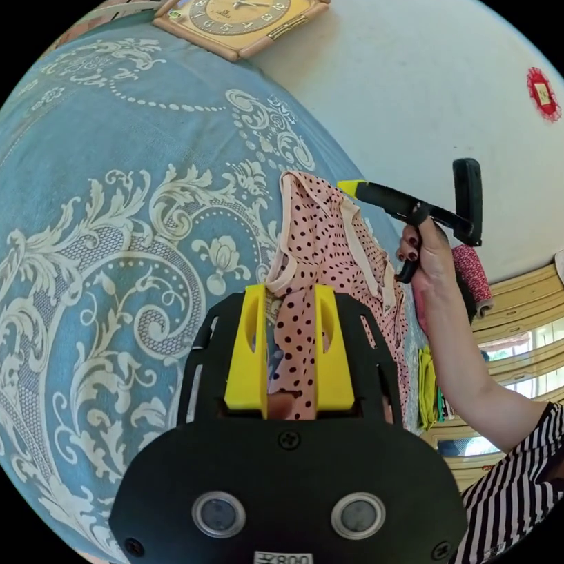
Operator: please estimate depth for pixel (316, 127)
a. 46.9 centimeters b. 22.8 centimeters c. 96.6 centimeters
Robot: a. 46.9 centimeters
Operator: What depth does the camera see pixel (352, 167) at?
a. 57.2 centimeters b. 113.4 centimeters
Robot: a. 57.2 centimeters
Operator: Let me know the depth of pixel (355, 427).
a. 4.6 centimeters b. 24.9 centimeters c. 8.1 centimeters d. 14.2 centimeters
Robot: a. 4.6 centimeters
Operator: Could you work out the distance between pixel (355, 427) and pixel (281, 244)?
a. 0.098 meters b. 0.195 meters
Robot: b. 0.195 meters
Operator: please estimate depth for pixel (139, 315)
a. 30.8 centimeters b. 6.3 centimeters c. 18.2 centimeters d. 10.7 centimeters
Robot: d. 10.7 centimeters
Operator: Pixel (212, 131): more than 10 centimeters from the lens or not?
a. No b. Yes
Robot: b. Yes
